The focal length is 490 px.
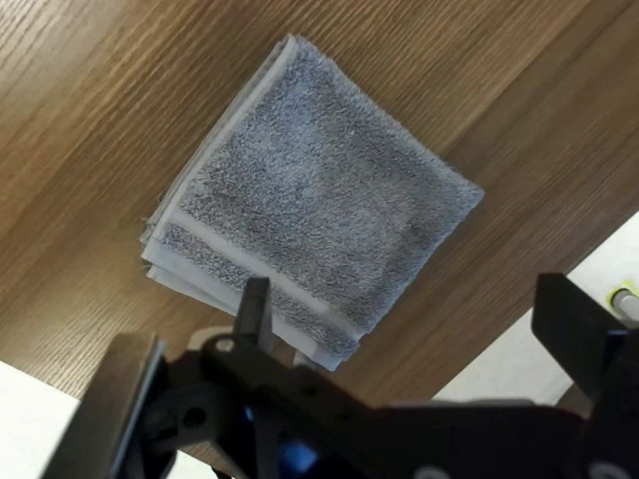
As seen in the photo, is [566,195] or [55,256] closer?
[55,256]

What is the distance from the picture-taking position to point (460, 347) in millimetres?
397

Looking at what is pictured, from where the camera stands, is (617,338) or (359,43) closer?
(617,338)

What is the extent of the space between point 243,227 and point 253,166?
1.62 inches

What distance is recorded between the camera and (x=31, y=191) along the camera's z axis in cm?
29.6

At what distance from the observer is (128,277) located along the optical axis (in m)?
0.328

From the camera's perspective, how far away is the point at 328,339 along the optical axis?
34.2 cm

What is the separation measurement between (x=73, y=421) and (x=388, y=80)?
268mm

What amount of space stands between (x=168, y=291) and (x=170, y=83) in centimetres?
13.8

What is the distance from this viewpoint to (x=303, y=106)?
0.276 m

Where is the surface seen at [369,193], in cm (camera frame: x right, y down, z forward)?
(3.2, -2.9, 31.0)

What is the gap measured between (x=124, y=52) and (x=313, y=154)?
12.0cm

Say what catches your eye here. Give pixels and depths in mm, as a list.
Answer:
- cloth (322, 193): 305 mm

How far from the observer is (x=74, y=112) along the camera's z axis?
11.12 inches

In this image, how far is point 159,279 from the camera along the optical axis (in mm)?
324

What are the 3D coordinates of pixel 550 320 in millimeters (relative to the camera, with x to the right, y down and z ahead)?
(72, 25, 151)

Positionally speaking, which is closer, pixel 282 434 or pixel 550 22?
pixel 282 434

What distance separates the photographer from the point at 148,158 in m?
0.300
